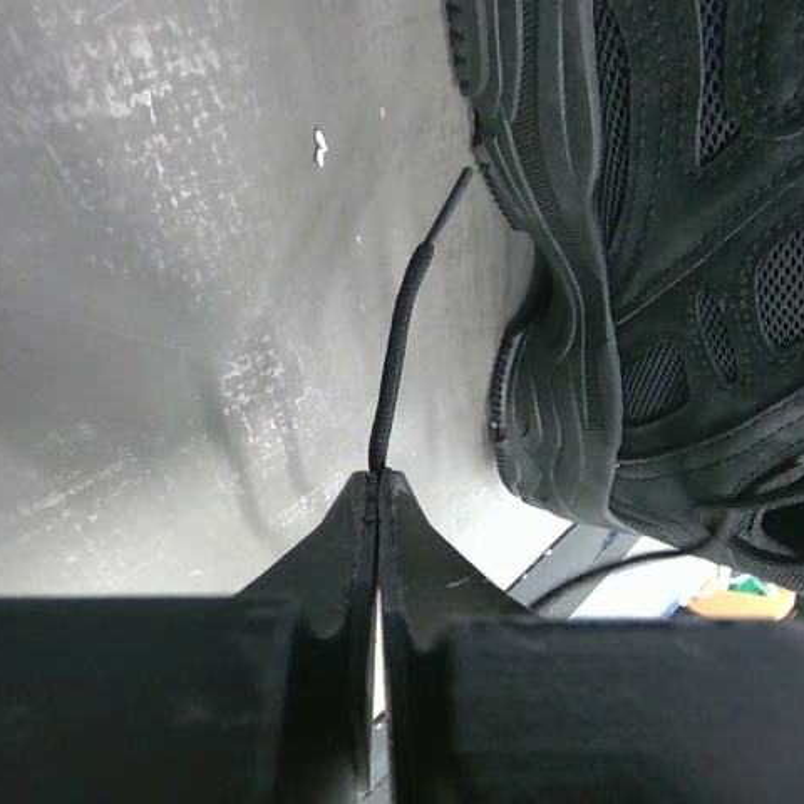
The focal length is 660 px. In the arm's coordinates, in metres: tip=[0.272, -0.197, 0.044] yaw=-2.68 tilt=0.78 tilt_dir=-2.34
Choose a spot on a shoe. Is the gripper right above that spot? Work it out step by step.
Shoe: at (694, 154)
Where the gripper would land: (292, 422)
Gap right in the picture ≈ 0.059 m
Gap up in the picture ≈ 0.068 m
Picture right, in the arm's axes = (cos(yaw), sin(yaw)) = (cos(-2.68), sin(-2.68)) = (-0.895, -0.445)
Picture up, in the arm's axes = (-sin(yaw), cos(yaw)) = (0.445, -0.895)
Move = gap right × picture right + gap up × picture up = 0.059 × (-0.895, -0.445) + 0.068 × (0.445, -0.895) = (-0.023, -0.087) m
Target = tip + move = (0.272, -0.197) + (-0.023, -0.087) = (0.249, -0.284) m
Length of the move = √((-0.023)² + (-0.087)²) = 0.090 m
Lined up (within 0.02 m)? 0.090 ≥ 0.02, so no
